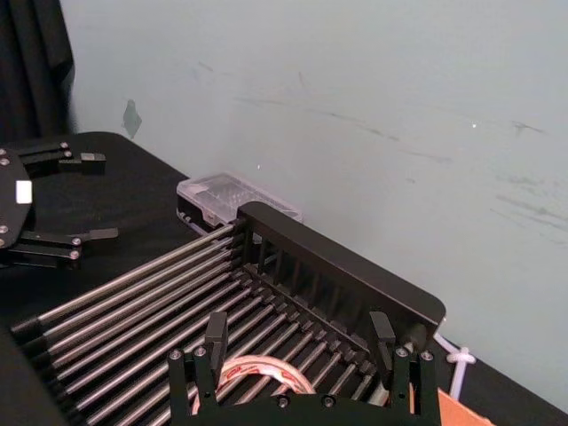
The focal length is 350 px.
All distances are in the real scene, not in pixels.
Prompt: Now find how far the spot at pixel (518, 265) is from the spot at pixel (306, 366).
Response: Close to 21 cm.

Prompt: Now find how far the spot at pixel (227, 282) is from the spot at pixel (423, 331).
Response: Close to 21 cm.

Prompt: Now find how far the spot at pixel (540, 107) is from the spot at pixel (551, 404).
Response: Close to 26 cm.

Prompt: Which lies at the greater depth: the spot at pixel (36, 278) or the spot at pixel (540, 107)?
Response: The spot at pixel (36, 278) sits farther back.

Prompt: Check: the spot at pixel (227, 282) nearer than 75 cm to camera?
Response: Yes.

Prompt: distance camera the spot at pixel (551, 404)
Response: Close to 31 cm.

